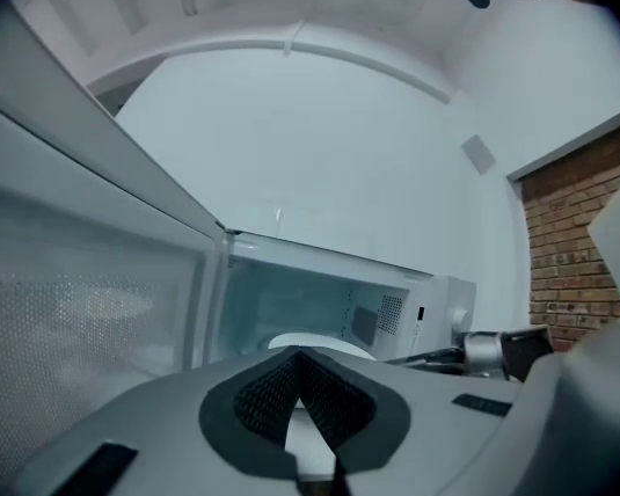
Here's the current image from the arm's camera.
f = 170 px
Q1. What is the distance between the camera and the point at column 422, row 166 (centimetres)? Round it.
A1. 75 centimetres

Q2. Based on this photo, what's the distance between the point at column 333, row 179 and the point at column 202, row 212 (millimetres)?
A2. 599 millimetres

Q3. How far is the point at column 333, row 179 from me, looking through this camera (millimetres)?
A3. 655 millimetres

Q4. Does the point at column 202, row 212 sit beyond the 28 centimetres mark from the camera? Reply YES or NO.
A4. NO

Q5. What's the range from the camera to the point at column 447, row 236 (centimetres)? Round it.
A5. 69 centimetres

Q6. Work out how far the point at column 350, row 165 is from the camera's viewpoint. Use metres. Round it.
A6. 0.68 metres

